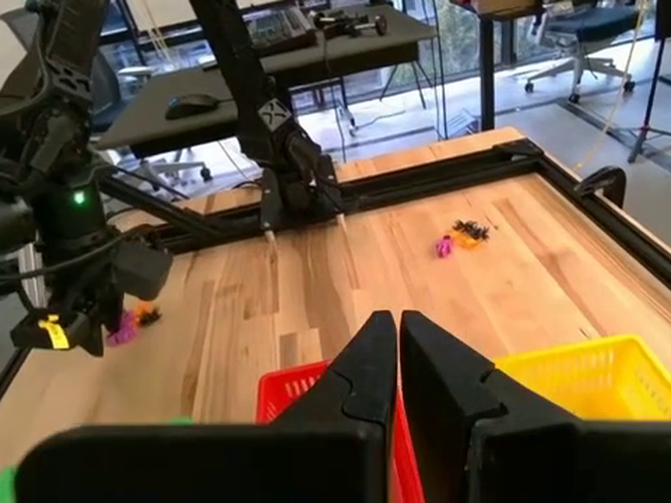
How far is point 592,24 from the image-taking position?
2784 mm

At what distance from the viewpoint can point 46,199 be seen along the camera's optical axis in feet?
1.349

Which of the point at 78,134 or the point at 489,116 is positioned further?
the point at 489,116

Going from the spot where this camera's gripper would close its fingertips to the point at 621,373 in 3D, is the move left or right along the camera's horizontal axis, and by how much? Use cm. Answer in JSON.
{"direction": "right", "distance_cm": 21.4}

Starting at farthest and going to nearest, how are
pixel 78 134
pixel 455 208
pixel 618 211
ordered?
pixel 455 208
pixel 618 211
pixel 78 134

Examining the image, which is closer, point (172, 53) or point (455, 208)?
point (455, 208)

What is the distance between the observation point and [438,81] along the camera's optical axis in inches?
131.35

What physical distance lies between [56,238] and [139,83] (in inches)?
118.15

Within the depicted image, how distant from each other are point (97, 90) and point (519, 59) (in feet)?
9.407

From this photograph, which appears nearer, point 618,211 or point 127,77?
point 618,211

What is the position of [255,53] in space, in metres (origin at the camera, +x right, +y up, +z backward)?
(-0.097, 0.240, -0.552)

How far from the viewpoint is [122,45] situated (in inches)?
124.37

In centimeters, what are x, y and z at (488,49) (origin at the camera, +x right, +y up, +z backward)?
(80.2, 105.7, -231.9)

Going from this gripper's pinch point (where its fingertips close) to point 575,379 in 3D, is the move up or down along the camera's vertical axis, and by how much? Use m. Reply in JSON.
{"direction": "down", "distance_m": 0.086}

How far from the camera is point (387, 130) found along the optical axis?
3.042 metres

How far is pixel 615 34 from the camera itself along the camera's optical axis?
9.323 feet

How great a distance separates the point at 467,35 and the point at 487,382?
11.943 ft

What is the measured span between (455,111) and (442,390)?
3268mm

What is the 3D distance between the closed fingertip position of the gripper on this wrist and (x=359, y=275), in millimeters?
457

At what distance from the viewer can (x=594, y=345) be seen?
0.343m

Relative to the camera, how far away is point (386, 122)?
3.168m

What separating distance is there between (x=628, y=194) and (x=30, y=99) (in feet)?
7.595

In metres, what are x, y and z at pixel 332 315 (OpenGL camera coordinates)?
(-0.003, -0.073, -0.519)

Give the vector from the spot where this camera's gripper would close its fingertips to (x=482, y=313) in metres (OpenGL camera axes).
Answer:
(0.140, -0.047, -0.363)

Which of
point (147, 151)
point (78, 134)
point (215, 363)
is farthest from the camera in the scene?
point (147, 151)

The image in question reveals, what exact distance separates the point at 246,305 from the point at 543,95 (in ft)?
10.594

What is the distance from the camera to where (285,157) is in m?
0.619
